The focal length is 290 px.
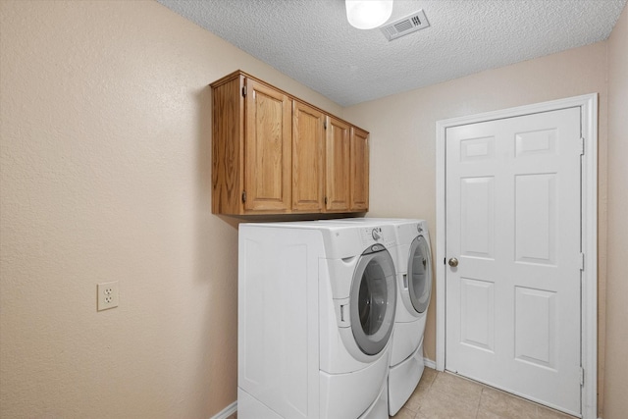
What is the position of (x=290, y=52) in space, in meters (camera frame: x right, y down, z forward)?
(-0.16, -1.10, 2.01)

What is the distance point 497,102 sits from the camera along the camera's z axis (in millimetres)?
2213

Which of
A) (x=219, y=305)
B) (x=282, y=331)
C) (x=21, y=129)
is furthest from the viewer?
(x=219, y=305)

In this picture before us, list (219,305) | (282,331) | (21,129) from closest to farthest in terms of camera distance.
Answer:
(21,129), (282,331), (219,305)

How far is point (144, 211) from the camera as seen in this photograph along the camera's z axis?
1.50 m

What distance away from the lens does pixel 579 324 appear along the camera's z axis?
1.92m

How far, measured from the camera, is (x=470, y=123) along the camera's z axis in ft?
7.60

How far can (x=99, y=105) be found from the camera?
1.33 meters

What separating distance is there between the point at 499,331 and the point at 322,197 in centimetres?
171

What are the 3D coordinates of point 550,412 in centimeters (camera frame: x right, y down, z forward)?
(162, 139, 196)

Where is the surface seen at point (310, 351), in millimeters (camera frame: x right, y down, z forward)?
(-17, 719, 1448)

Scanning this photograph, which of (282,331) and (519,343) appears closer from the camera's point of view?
(282,331)

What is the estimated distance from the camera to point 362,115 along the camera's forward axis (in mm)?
2920

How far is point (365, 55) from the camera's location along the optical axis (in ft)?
6.66

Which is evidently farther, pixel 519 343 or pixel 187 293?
pixel 519 343

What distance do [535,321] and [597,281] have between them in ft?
1.54

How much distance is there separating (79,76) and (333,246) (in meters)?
1.38

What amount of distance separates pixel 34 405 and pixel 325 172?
1986mm

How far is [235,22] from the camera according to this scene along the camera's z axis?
5.54 feet

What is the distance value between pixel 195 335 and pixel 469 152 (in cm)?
240

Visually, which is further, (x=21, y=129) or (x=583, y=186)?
(x=583, y=186)

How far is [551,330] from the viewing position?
2.01 meters

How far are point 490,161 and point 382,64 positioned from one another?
112cm
